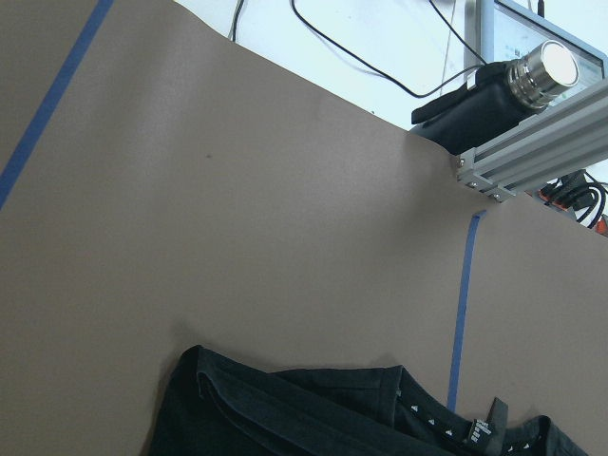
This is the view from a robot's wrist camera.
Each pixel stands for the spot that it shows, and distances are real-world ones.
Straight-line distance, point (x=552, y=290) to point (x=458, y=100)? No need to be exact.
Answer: The vector from point (x=552, y=290) to point (x=458, y=100) has a length of 24cm.
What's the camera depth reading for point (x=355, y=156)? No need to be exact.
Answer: From the look of it, point (x=355, y=156) is 43cm from the camera.
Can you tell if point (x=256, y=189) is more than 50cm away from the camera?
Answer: no
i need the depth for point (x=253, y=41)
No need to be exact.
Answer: From the viewpoint of this photo, point (x=253, y=41) is 54cm away.
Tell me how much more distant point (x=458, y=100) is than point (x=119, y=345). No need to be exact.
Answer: Behind point (x=119, y=345), at a greater camera distance, sits point (x=458, y=100), by 16cm.
